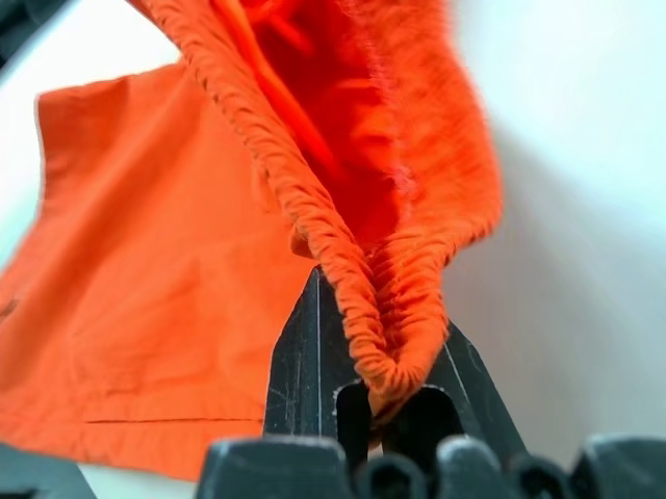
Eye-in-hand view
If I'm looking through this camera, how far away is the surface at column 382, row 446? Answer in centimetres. 6.7 centimetres.
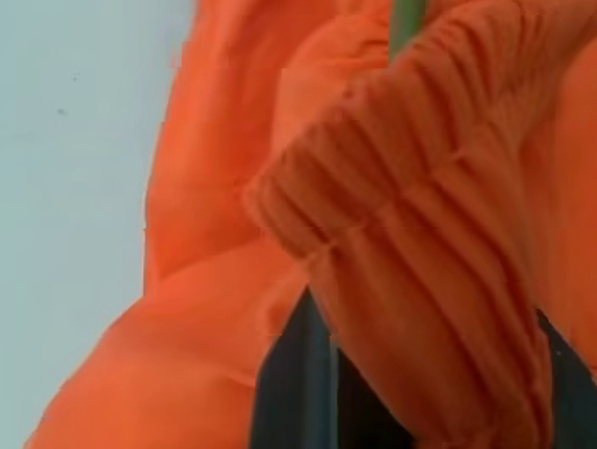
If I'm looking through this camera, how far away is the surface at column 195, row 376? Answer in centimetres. 10.1 centimetres.
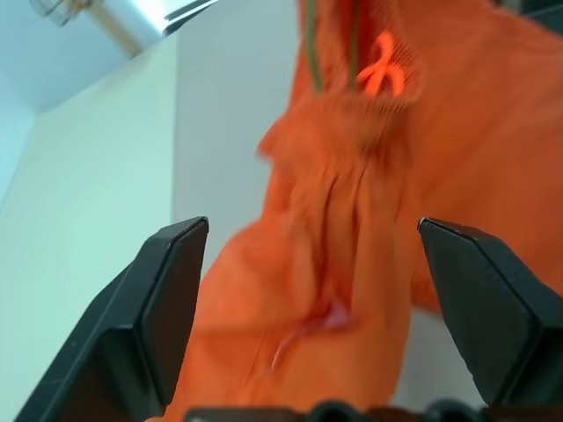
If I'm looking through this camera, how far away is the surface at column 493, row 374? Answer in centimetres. 7.1 centimetres.
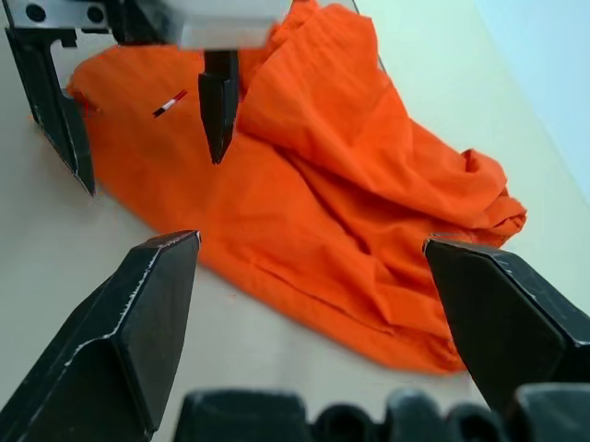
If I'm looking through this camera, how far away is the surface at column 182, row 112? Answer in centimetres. 25.1 centimetres.
